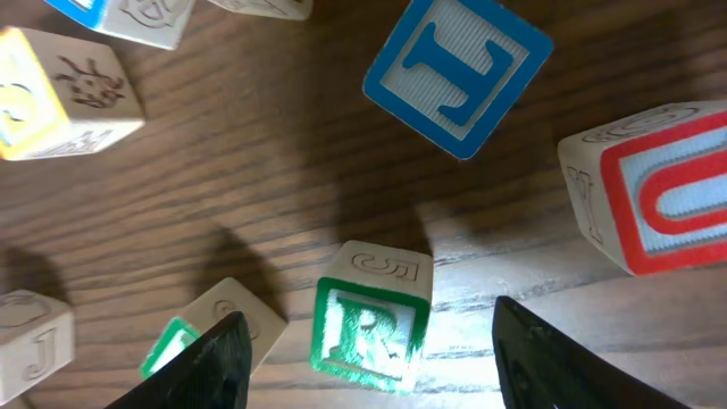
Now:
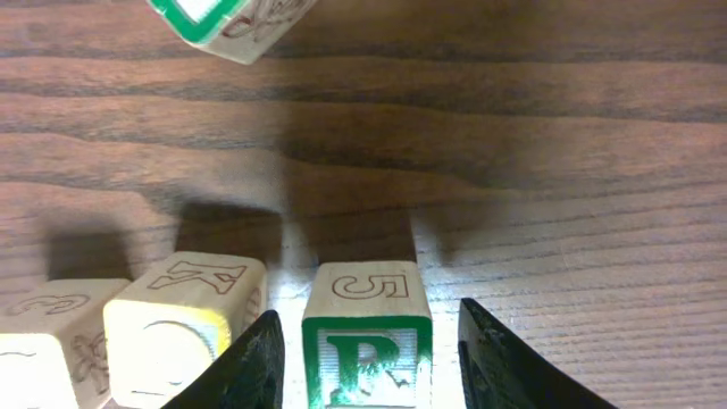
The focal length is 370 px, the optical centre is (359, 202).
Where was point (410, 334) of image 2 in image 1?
moved
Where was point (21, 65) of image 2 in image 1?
[124, 375]
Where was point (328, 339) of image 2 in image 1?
moved
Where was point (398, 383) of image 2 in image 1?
moved
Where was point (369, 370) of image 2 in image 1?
moved
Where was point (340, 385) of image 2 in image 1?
moved
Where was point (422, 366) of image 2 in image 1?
moved
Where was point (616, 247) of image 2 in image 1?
out of view
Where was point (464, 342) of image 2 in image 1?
on the gripper
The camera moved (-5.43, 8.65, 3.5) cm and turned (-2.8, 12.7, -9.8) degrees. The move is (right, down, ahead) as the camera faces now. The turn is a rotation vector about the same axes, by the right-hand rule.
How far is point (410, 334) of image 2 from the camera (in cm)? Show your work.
Same point in image 1: it moved, so can't triangulate
Depth by eye ≈ 8.2 cm
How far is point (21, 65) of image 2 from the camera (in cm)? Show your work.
Same point in image 1: (124, 375)
Lens distortion: small
Without the rotation = (124, 375) rotated by (2.8, -12.7, 9.8) degrees = (-37, 328)
Shift in y = 328 - 65 = 263 px
Pixels from centre = 328 - 202 = 126 px
Depth = (focal length × move down - pixels from centre × move ahead) / shift = (370 × 8.65 - 126 × 3.5) / 263 = (3200.5 - 441) / 263 = 2759.5 / 263 = 10.5 cm
